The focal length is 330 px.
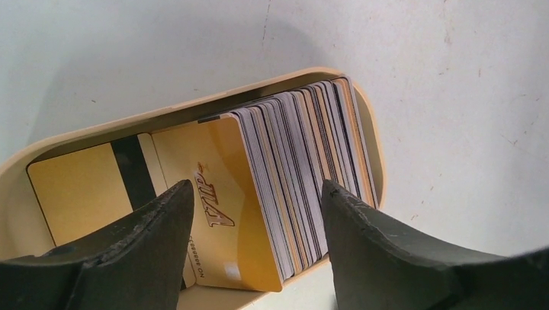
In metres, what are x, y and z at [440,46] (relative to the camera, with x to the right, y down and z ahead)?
(0.139, -0.091, 0.277)

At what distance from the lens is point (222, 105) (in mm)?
155

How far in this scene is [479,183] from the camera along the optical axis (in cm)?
31.1

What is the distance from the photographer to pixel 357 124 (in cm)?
17.6

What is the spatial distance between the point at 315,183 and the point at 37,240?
130 millimetres

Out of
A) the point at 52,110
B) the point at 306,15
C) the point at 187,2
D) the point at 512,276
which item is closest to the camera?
the point at 512,276

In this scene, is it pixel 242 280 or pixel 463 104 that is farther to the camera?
pixel 463 104

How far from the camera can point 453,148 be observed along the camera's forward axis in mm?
291

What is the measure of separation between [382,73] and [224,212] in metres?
0.166

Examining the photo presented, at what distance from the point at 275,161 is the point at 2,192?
0.365 ft

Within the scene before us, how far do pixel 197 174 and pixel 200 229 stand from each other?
3.0cm

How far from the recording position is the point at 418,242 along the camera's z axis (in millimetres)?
80

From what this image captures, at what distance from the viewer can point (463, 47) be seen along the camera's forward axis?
291 mm

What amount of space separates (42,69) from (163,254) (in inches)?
4.44

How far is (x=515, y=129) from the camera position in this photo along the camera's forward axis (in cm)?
33.5

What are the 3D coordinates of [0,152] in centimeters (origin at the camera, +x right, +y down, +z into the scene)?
(-12.5, -0.1, 14.2)

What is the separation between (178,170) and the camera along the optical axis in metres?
0.160

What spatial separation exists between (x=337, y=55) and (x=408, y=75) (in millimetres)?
70

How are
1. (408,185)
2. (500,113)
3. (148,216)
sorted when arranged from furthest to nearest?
1. (500,113)
2. (408,185)
3. (148,216)

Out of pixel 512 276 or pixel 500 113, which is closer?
pixel 512 276

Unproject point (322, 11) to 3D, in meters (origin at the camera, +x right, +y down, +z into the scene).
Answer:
(0.032, -0.097, 0.221)

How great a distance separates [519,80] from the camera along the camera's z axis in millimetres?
335

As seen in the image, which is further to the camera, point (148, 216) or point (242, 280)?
point (242, 280)
